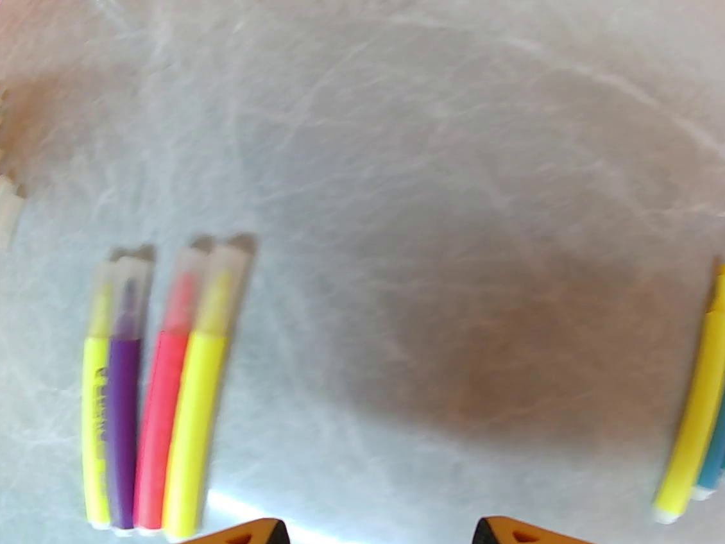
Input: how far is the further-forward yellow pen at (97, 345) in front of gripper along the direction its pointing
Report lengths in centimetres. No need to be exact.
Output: 8
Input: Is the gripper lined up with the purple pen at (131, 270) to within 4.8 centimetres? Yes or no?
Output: No.
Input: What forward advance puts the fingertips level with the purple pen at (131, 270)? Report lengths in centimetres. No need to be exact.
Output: 11
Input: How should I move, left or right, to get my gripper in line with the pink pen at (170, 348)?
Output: left
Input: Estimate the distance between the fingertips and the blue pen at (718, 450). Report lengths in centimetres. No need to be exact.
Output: 16
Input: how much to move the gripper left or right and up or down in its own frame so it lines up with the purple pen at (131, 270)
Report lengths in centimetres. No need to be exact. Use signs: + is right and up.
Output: -11, 2
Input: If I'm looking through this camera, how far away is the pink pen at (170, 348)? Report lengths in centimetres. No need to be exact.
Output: 16
